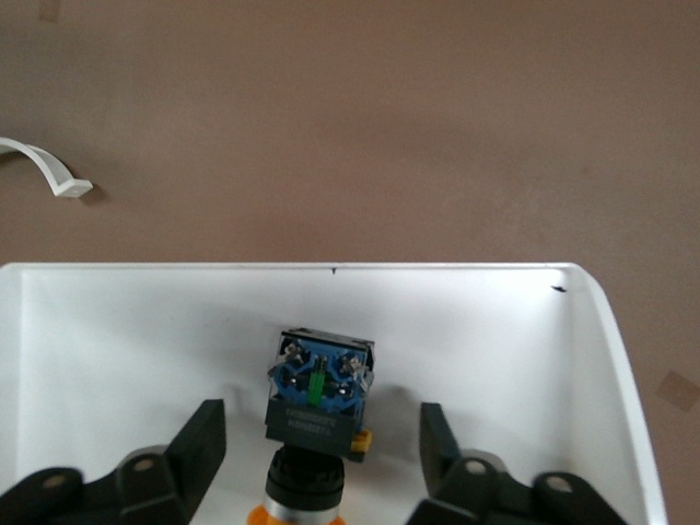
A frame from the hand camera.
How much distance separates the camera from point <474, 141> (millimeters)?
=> Roughly 376 millimeters.
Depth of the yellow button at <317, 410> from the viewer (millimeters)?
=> About 154 millimeters.
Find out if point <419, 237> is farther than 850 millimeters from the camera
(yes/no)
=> no
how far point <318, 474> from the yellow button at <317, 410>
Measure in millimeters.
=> Around 22 millimeters, point to point.
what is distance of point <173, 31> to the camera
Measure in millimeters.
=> Point <173, 31> sits about 417 millimeters away.
